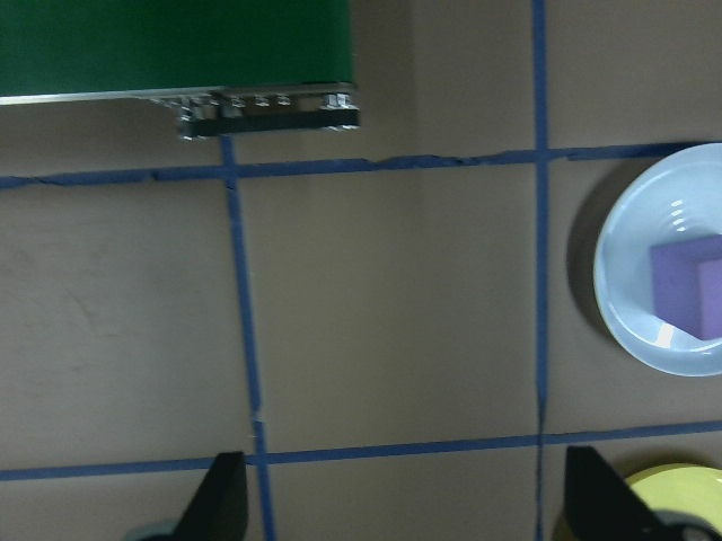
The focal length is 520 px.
The estimated depth of the yellow plate located at (677, 484) from the camera is 0.462m.
In this image, the depth of point (234, 105) is roughly 0.344m.
Point (404, 437) sits 0.450m from the camera.
As the crow flies, the yellow plate located at (677, 484) to point (404, 437) is 0.248m.
The range from the camera to point (701, 448) is 0.463m.
By my estimate, point (349, 156) is 0.400m from the camera.
By my estimate, point (402, 138) is 0.399m from the camera.
